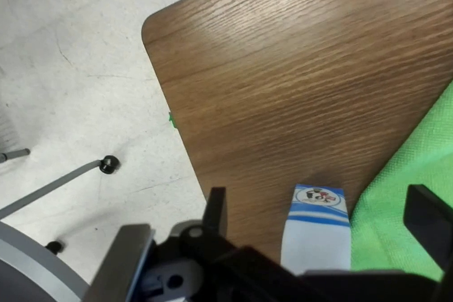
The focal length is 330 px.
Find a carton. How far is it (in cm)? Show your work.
Pixel: (317, 237)
Opposite edges: (283, 229), (349, 229)
Size in the image = 349 - 283 = 66 px
True size ≈ 3.7 cm
Depth = focal length * true size / size in the image = 330 * 3.7 / 66 = 18.5 cm
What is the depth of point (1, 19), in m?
1.037
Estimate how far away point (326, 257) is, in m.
0.174
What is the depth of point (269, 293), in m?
0.079
